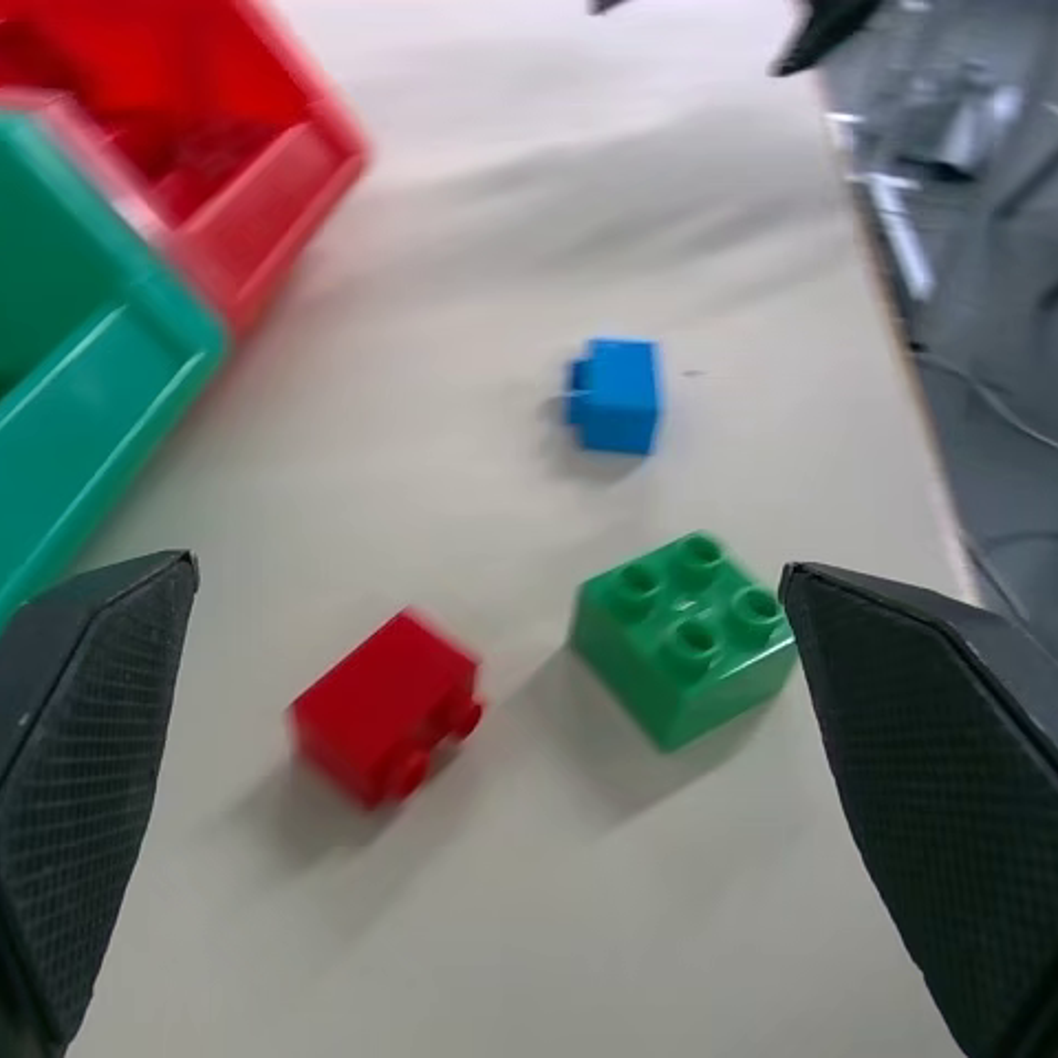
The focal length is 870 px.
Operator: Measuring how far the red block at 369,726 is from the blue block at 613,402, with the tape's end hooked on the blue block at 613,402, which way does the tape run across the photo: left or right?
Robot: left
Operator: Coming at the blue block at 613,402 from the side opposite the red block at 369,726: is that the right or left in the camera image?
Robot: right
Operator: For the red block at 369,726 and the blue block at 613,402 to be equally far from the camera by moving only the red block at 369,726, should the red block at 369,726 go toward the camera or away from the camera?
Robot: away from the camera
